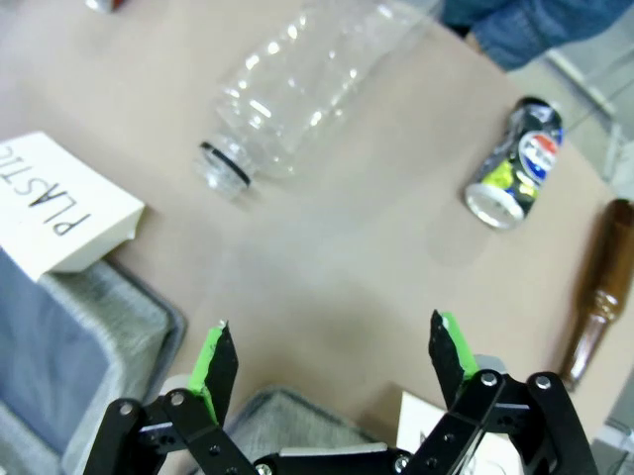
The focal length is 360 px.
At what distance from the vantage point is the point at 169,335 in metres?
0.239

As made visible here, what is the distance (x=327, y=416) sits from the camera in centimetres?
24.8

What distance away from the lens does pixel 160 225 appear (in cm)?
25.2

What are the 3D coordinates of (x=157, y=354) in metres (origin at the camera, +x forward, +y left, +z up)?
(0.211, 0.104, -0.072)

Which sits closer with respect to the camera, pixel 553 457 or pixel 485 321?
pixel 553 457

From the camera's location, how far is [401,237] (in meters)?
0.271

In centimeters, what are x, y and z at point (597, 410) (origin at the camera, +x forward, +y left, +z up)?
(28.4, -31.5, -18.7)

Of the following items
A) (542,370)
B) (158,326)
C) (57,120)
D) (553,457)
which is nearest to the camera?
(553,457)

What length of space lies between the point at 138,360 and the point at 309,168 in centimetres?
17.8

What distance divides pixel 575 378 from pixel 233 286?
30.3 centimetres

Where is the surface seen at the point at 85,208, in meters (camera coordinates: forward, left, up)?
(0.194, 0.146, 0.022)

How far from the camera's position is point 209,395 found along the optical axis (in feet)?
0.341

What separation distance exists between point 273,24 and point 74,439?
344mm

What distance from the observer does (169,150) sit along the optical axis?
256 mm

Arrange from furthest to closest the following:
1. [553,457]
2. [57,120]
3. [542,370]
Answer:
[542,370] → [57,120] → [553,457]

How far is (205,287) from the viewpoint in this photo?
25.3cm

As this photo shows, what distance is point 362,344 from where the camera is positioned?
0.262 meters

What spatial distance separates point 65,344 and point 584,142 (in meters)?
1.771

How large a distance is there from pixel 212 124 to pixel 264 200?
74 mm

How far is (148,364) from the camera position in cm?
19.5

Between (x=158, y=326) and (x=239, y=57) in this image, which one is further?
(x=239, y=57)

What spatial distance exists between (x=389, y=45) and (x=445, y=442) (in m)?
0.308

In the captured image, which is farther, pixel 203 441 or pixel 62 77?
pixel 62 77
